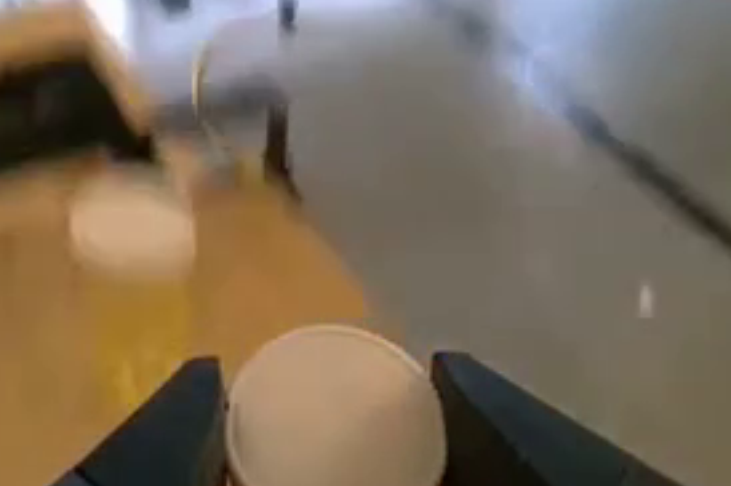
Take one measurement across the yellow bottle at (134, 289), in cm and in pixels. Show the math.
True size ≈ 2.5 cm
Edges: (80, 294), (189, 285)
Size in the image = √((189 − 80)² + (294 − 285)²) = 109 px
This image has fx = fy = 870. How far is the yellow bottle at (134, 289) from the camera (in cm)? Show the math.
Distance = focal length × true size / size in the image = 870 × 2.5 / 109 = 20.0 cm
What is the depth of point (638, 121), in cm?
202.8
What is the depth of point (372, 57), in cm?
218.9
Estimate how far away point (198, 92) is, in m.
2.03
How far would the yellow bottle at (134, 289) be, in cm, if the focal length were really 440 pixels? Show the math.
Distance = focal length × true size / size in the image = 440 × 2.5 / 109 = 10.1 cm
